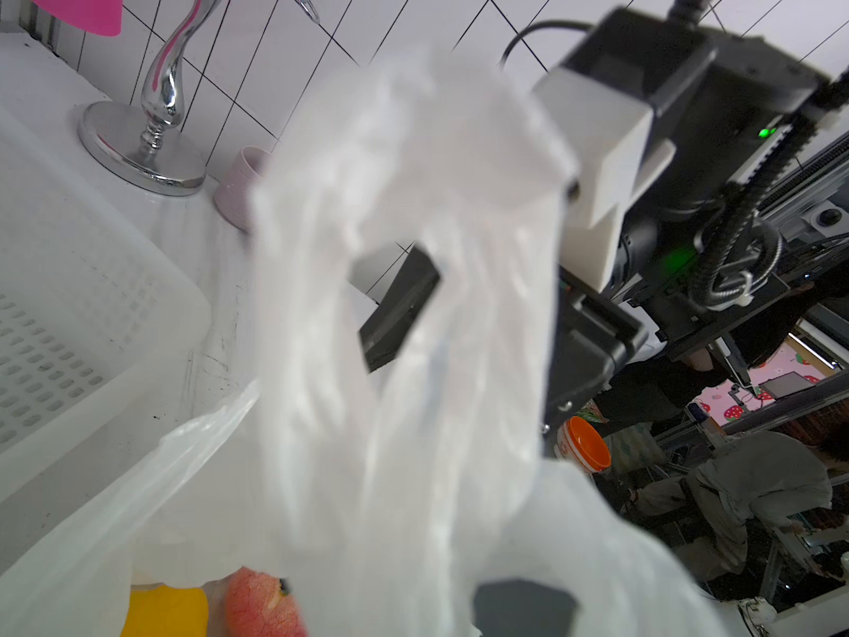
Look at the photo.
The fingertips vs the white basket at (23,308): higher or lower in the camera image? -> In the camera image, the fingertips appear lower than the white basket at (23,308).
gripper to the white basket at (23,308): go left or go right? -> Left, that's it.
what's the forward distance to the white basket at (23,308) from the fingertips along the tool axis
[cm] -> 20.4 cm.
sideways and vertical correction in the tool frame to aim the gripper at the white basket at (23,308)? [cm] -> It's 29.5 cm left and 3.7 cm down.
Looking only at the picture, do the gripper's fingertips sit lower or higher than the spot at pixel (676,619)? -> The gripper's fingertips are higher in the picture.
